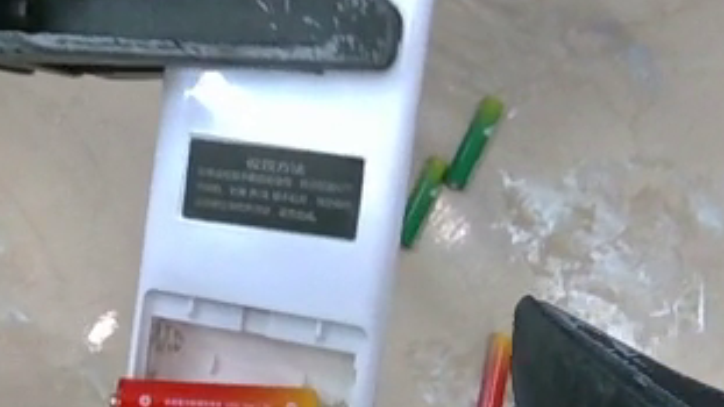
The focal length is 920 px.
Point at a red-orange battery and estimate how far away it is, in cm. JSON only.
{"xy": [222, 405], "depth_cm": 19.2}
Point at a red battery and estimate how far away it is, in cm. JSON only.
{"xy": [492, 384], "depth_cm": 38.0}
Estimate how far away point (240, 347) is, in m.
0.201
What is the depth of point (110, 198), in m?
0.462
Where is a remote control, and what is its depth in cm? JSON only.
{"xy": [271, 250], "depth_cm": 19.0}
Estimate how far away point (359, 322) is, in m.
0.188
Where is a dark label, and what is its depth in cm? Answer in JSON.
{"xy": [278, 191], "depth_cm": 18.9}
